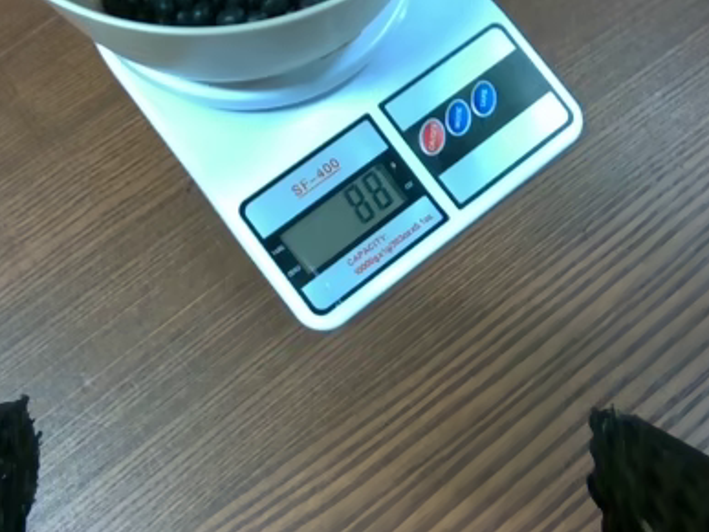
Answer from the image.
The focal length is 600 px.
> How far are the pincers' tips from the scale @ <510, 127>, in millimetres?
192 millimetres
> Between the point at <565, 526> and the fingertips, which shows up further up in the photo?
the fingertips
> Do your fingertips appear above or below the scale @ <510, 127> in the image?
below
